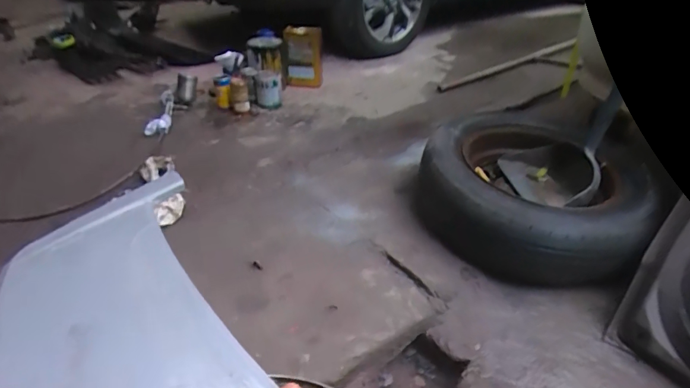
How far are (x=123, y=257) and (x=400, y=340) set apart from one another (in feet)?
1.865

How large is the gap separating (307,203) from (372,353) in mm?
491

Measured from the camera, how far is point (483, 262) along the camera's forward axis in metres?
0.999

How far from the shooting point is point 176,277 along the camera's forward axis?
49.7 cm

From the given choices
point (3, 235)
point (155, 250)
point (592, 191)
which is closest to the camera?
point (155, 250)

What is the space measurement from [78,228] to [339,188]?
750 millimetres

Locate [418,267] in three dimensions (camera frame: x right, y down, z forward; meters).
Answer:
(0.177, 0.177, 1.014)

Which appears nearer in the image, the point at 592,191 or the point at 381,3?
the point at 592,191

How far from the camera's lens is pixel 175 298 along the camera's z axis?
471mm

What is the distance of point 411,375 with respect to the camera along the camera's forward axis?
92.9 cm

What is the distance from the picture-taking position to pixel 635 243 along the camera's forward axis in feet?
2.969

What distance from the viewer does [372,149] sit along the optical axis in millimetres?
1512

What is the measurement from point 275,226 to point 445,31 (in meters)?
2.072

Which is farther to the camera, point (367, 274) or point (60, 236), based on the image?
point (367, 274)

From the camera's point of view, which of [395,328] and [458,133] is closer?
[395,328]

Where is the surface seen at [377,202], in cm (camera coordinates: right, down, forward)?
(9.3, 2.5, 120.4)

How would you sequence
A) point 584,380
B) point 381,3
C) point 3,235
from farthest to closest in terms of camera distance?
point 381,3
point 3,235
point 584,380

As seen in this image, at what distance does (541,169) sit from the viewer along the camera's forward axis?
48.76 inches

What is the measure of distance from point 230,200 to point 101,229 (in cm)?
61.3

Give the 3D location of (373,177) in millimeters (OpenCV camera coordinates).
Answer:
(89, -51, 1298)

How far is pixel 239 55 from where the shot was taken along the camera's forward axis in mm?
1920

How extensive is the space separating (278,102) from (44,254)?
1.232 meters

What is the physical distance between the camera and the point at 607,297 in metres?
0.959
